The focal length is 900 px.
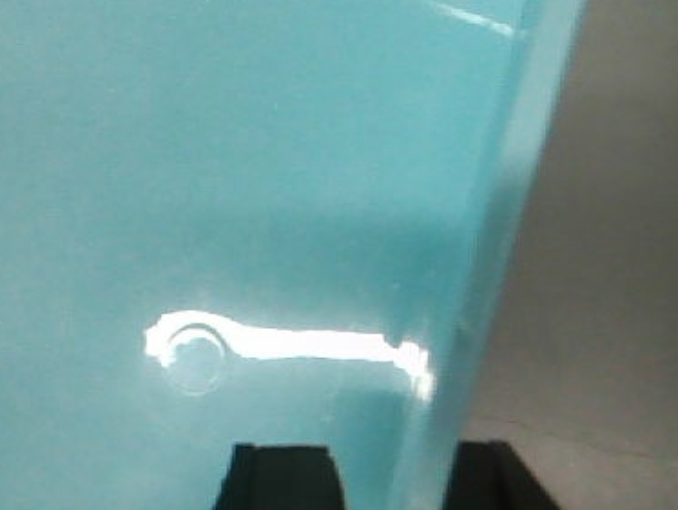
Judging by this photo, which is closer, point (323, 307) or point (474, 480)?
point (474, 480)

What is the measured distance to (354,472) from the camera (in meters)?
0.171

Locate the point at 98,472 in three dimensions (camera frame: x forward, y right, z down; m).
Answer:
(0.176, -0.047, 0.043)

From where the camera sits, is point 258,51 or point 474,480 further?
point 258,51

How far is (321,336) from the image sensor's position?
17.8 centimetres

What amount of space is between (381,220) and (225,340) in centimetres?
3.9

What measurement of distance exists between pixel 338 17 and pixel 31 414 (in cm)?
10.1

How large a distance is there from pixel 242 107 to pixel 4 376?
0.071m

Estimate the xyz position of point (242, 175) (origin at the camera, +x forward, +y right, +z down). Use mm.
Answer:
(180, -19, -16)

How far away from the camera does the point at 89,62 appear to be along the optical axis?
7.43 inches

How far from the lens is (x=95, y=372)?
0.179 meters

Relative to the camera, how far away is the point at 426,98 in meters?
0.182

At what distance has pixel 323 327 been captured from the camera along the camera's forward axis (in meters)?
0.178

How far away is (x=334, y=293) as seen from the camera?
17.7 centimetres

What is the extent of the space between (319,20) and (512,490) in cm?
11.8

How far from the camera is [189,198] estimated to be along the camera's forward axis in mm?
180

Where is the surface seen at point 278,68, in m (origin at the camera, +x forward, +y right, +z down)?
(0.184, -0.012, -0.038)

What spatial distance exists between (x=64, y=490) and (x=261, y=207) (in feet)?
0.220

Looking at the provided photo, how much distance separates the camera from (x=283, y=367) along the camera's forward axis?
6.92 inches

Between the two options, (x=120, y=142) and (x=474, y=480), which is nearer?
(x=474, y=480)

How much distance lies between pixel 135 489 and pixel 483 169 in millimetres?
94
